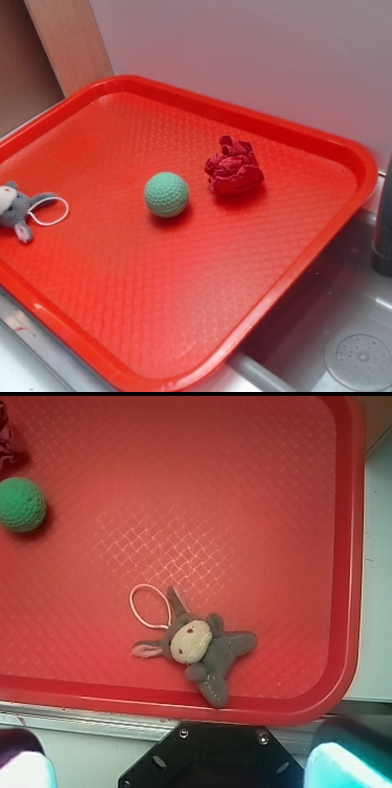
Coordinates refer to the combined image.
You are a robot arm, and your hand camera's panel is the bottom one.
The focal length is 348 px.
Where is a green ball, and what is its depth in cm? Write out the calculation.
Location: (18, 505)
Endpoints: (19, 477), (19, 532)
Apparent span = 532 - 477 = 55 px
Actual span: about 4.1 cm
Depth = focal length * actual span / apparent span = 348 * 4.1 / 55 = 25.9 cm
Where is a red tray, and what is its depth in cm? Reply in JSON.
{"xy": [112, 441], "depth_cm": 28.8}
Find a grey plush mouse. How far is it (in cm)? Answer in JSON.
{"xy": [198, 643], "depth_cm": 24.1}
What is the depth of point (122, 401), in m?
0.291
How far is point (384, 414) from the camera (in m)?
0.262
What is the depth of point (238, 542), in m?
0.281
